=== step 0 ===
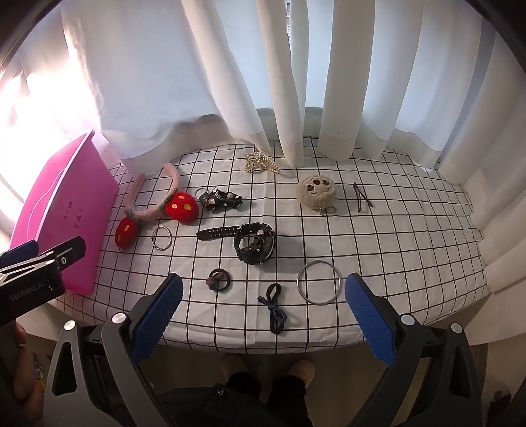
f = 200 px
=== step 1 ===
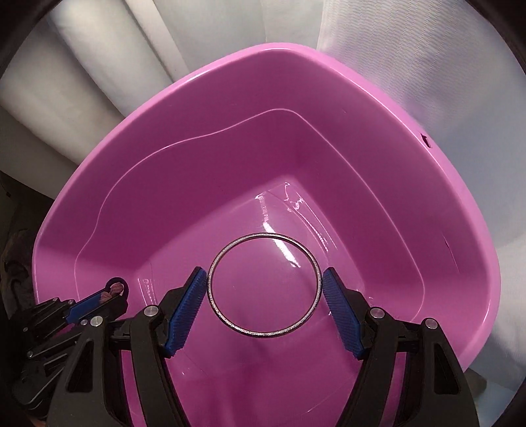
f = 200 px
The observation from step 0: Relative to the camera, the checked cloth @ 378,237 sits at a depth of 0.33 m.
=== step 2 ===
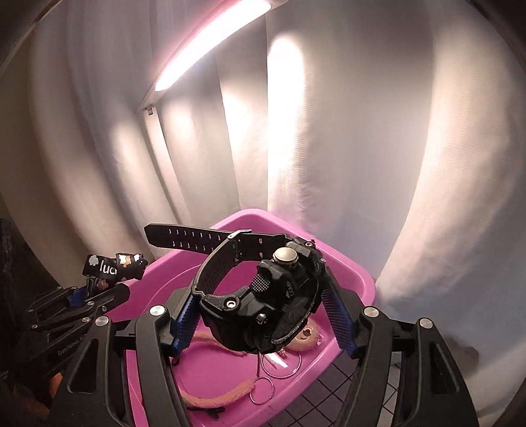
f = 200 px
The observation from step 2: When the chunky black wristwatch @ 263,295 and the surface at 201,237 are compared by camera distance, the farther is the surface at 201,237.
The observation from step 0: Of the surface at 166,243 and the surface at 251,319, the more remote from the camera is the surface at 166,243.
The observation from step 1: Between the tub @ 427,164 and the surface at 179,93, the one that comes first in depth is the tub @ 427,164.
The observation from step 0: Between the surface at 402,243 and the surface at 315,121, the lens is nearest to the surface at 402,243.
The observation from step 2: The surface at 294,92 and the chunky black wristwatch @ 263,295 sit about 0.19 m from each other.
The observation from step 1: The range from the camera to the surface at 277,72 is 0.13 m.
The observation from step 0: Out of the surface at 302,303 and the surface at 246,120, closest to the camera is the surface at 302,303.
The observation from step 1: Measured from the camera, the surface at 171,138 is 0.15 m away.
